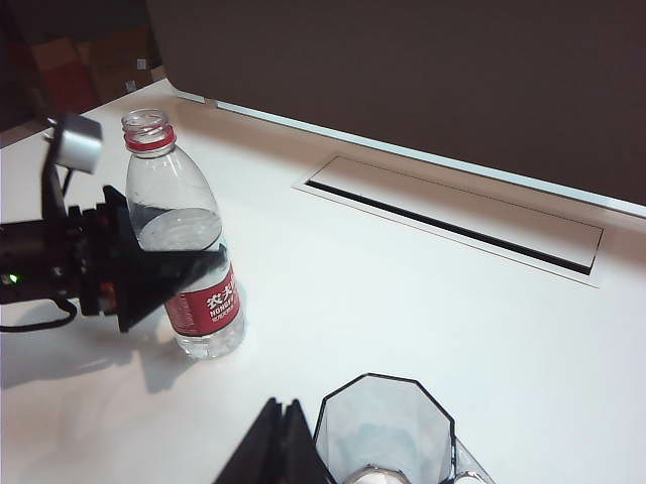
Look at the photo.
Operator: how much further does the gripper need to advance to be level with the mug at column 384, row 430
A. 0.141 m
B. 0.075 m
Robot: A
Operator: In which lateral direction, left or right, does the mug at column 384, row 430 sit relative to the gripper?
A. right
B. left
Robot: A
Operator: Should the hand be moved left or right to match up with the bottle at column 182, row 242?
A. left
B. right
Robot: A
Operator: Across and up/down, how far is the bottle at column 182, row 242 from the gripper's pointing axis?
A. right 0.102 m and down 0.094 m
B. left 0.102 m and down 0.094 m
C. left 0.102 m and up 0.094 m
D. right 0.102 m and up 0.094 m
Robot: B
